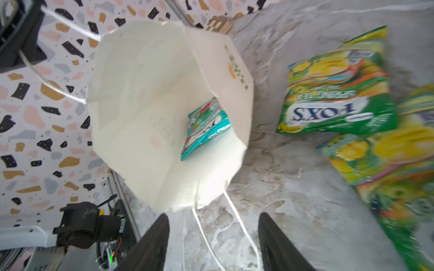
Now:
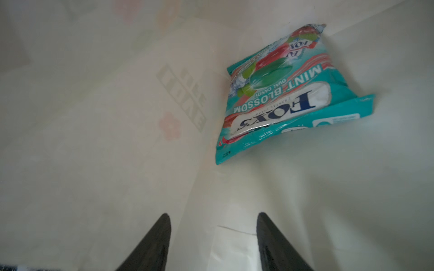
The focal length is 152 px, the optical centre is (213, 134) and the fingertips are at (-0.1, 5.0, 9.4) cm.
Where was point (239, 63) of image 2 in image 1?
[193, 111]
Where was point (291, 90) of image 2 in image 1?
[211, 120]
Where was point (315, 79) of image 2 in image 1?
[218, 114]
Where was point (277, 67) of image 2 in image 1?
[207, 111]
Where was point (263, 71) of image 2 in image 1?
[202, 114]
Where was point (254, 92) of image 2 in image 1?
[199, 124]
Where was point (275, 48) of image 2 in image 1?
[207, 103]
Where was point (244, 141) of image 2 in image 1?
[192, 145]
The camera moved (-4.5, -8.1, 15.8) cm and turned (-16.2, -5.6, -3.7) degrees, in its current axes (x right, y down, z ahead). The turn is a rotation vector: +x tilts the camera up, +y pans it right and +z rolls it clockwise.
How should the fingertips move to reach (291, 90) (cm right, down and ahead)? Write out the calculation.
Match in image 1: (211, 120)
Lens distortion: small
Corrected for the turn = (211, 120) rotated by (16.2, 5.6, 3.7) degrees = (229, 74)
Parallax in x = 229 − 291 = -62 px
Pixels from centre = 229 − 213 = 16 px
Depth = (focal length × move right − pixels from centre × move ahead) / parallax = (152 × (-4.5) − 16 × 15.8) / (-62) = (-684 − 252.8) / (-62) = -936.8 / (-62) = 15.1 cm
Right of the camera ≈ 7.8 cm
Down from the camera ≈ -4.1 cm
Offset = (right, down, depth) − fingertips = (7.8, -4.1, 15.1) − (-0.1, 5.0, 9.4) = (7.9, -9.1, 5.7) cm
Between the fingers? no
